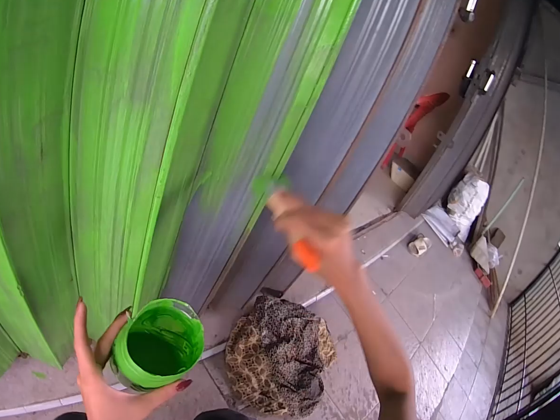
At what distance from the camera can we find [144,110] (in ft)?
0.745

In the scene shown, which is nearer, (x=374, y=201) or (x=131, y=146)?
(x=131, y=146)

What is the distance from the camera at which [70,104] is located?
205mm

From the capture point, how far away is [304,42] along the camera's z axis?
29.8 cm

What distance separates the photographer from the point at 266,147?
1.249 ft

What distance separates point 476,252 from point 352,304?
1.980 metres

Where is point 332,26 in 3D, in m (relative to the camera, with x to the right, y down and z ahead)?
(0.074, -0.208, 0.288)

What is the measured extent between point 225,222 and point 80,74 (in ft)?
1.016

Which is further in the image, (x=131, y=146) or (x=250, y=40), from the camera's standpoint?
(x=250, y=40)

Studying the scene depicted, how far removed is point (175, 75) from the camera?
8.36 inches

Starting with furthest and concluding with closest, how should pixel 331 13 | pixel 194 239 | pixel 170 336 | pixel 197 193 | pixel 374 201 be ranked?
pixel 374 201
pixel 194 239
pixel 197 193
pixel 170 336
pixel 331 13

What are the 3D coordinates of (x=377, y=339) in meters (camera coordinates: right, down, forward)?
(0.138, 0.168, 0.346)

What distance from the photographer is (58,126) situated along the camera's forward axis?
0.678 ft

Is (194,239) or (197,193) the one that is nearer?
(197,193)

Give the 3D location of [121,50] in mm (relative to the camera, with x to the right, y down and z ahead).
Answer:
(-125, -135, 188)

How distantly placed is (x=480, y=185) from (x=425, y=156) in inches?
23.10

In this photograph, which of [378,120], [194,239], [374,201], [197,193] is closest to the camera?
[197,193]

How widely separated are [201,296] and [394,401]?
1.438 feet

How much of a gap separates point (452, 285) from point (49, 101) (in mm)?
1880

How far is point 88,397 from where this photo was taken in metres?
0.184

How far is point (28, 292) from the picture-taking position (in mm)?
247

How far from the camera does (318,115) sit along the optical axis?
18.04 inches

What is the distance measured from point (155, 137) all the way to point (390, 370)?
40.4 centimetres
